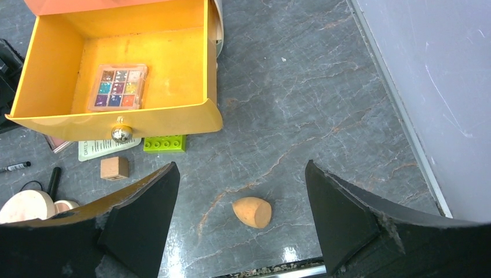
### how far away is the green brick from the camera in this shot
Around 39.8 cm

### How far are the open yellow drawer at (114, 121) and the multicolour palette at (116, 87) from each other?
Around 9.1 cm

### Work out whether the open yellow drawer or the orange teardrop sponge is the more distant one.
The orange teardrop sponge

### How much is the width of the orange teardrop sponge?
Around 5.2 cm

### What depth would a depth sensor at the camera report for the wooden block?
Around 38.4 cm

